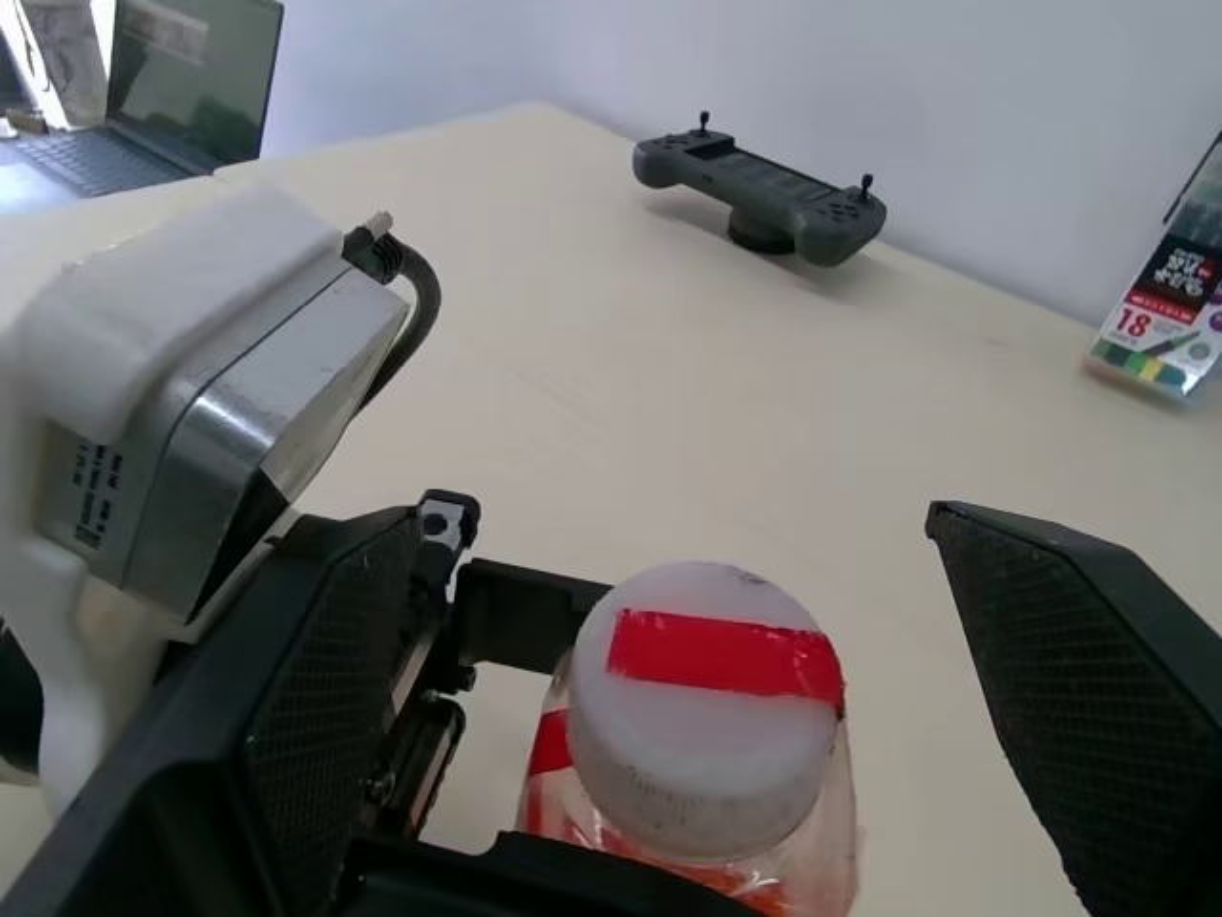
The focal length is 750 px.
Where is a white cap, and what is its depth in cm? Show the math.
Pixel: (707, 774)
Edge pixels: (569, 710), (835, 710)
Span in the image = 835 - 569 = 266 px
Actual span: about 3.4 cm
Distance = focal length * actual span / span in the image = 750 * 3.4 / 266 = 9.6 cm
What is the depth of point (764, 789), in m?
0.089
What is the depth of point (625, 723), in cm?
9.3
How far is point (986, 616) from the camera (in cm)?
8.8
